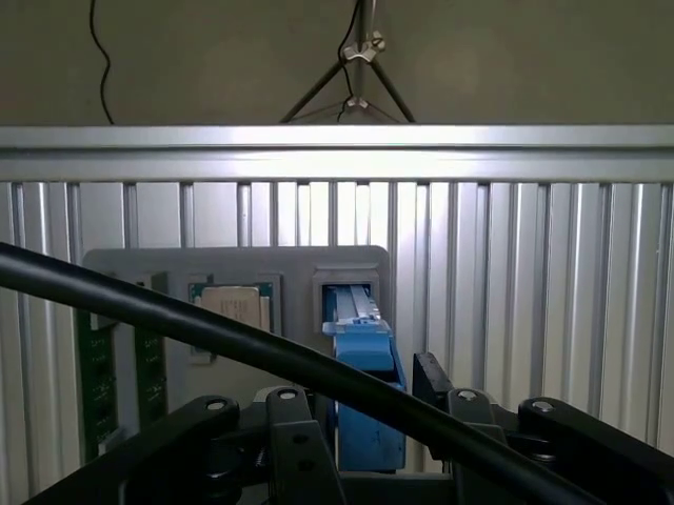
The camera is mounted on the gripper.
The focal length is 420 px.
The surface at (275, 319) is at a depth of 26.4 centimeters.
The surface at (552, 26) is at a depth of 110.0 centimeters.
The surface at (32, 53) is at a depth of 112.0 centimeters.
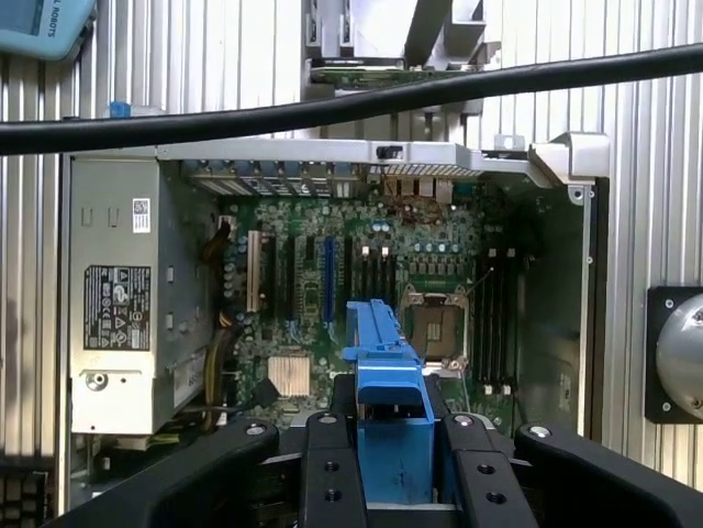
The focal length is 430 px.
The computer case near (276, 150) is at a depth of 32.0 centimeters.
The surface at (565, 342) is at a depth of 37.0 centimeters.
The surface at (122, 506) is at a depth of 7.5 centimeters.
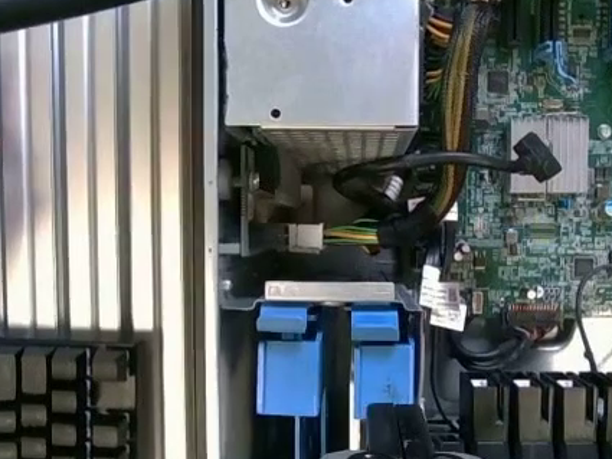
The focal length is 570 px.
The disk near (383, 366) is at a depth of 19.2 centimeters.
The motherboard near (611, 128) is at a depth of 31.8 centimeters.
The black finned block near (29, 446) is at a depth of 33.4 centimeters.
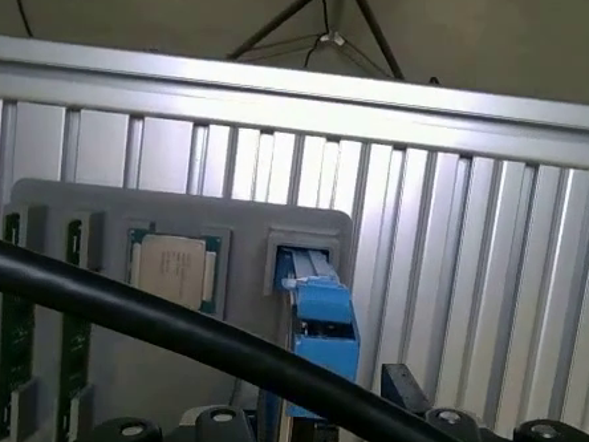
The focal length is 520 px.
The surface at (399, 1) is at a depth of 115.2 centimeters.
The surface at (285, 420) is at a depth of 16.6 centimeters.
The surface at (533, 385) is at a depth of 32.4 centimeters.
